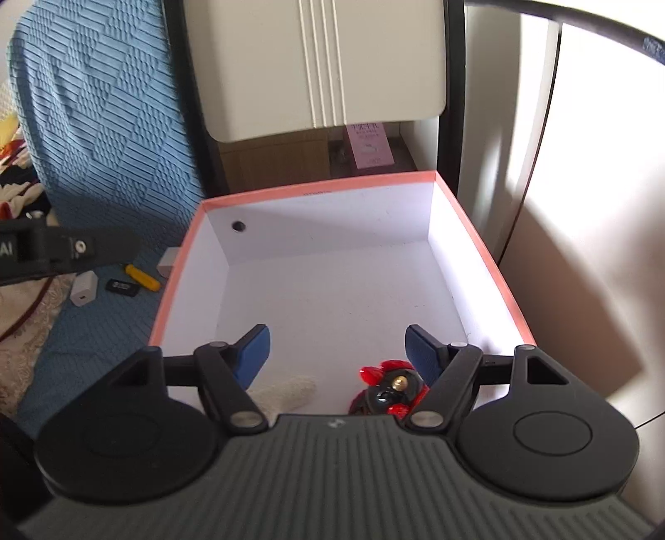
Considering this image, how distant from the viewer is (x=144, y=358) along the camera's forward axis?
0.074 m

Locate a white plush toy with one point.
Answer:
(287, 390)

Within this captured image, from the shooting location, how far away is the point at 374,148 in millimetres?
1222

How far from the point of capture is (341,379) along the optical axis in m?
0.315

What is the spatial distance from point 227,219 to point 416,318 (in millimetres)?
273

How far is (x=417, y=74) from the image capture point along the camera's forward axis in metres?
0.316

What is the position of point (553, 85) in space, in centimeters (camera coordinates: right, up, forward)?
(27.5, 21.7, 27.2)

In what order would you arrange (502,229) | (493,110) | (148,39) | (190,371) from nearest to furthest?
1. (190,371)
2. (148,39)
3. (493,110)
4. (502,229)

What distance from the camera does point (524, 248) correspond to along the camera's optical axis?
1.397 feet

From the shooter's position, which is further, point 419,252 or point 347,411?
point 419,252

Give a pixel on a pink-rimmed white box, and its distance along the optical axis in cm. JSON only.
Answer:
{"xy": [469, 270], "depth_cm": 29.9}

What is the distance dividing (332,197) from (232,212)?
0.432 ft

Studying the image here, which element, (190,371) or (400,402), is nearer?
(190,371)

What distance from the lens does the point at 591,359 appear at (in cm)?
26.2

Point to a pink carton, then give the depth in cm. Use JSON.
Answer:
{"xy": [370, 143], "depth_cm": 122.2}

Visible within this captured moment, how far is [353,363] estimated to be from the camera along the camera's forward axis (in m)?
0.326

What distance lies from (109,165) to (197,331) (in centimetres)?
29.6

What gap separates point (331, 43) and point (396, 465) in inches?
14.53

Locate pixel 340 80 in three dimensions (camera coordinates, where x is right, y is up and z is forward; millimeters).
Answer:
(4, 204, 317)

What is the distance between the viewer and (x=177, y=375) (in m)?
0.080
